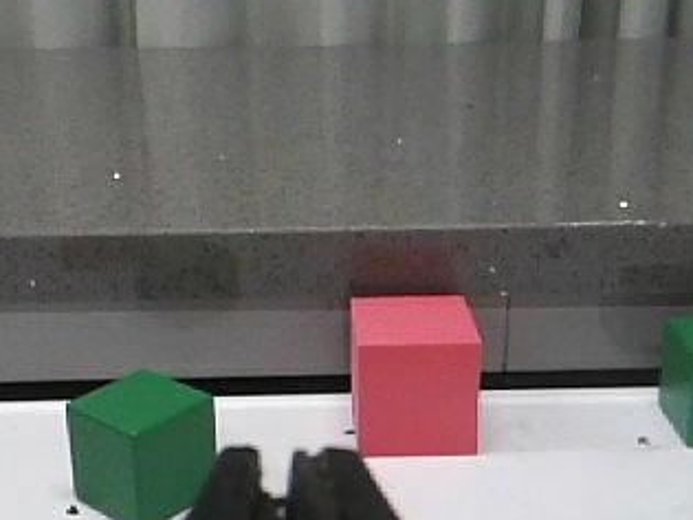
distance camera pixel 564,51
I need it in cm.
109.2
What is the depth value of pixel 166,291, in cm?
57.4
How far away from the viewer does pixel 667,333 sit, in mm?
565
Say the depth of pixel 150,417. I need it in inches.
18.3
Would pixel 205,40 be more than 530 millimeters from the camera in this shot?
yes
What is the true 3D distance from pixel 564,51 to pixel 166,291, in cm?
64.5
